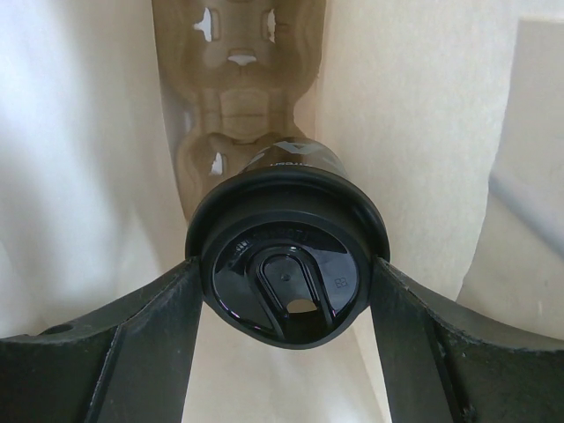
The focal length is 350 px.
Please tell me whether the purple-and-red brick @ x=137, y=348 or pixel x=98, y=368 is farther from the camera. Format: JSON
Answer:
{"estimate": null}
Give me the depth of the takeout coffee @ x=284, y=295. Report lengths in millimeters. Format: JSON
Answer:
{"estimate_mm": 145}
